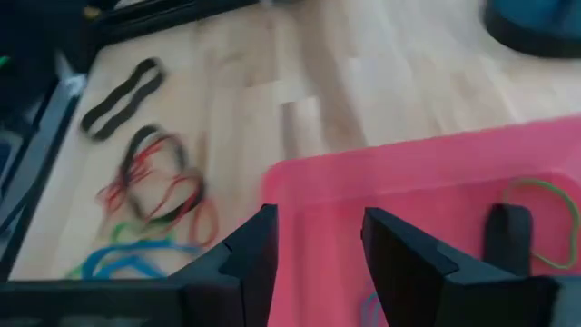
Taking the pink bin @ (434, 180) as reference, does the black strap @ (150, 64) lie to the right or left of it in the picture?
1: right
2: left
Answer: 2
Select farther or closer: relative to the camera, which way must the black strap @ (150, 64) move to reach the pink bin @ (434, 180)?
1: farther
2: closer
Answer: 2
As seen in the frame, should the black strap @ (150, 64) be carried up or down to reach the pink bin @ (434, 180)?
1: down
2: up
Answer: 1
